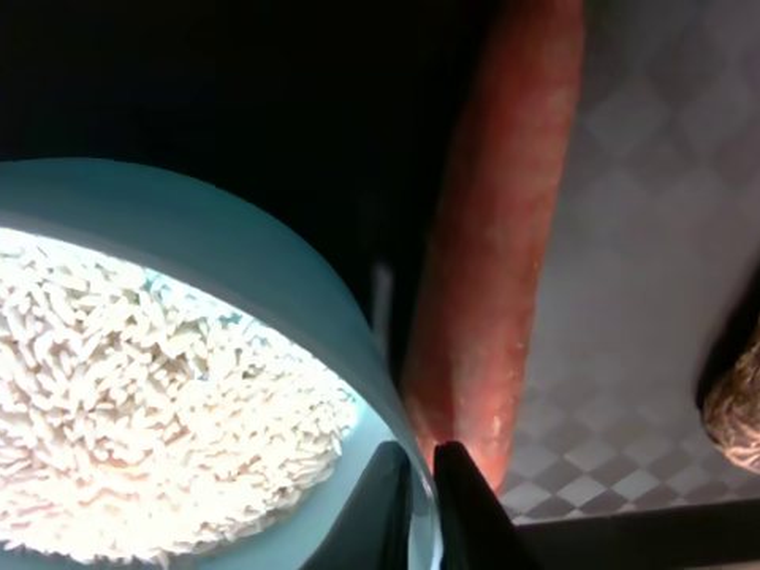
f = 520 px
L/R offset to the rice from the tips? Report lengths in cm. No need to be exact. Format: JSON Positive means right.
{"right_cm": -6}
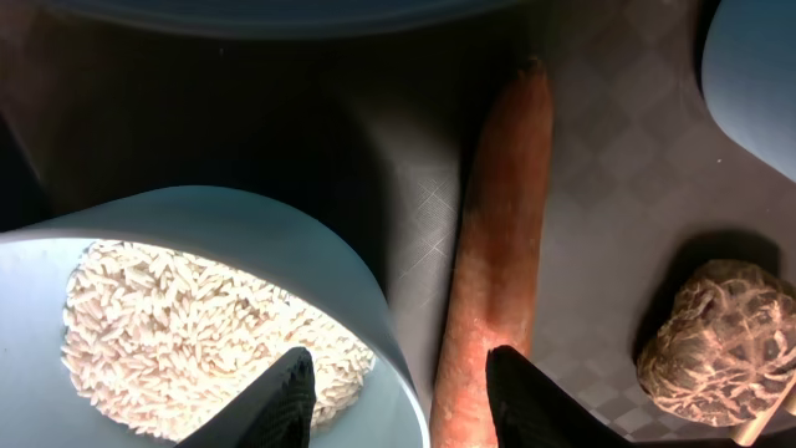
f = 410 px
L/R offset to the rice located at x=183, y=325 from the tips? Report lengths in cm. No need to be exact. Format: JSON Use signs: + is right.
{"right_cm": -6}
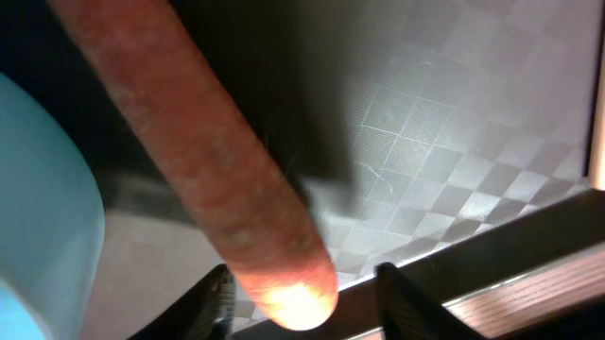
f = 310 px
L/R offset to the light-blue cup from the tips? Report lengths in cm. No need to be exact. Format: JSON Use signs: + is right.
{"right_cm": -5}
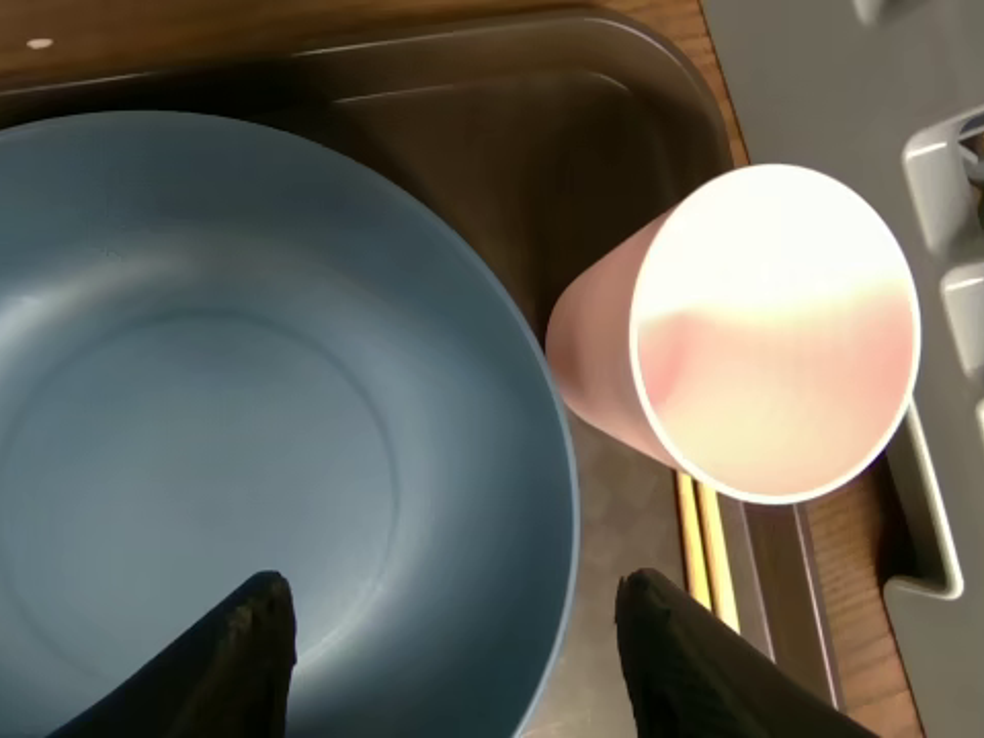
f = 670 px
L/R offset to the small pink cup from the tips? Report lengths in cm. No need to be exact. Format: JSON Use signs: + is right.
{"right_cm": 9}
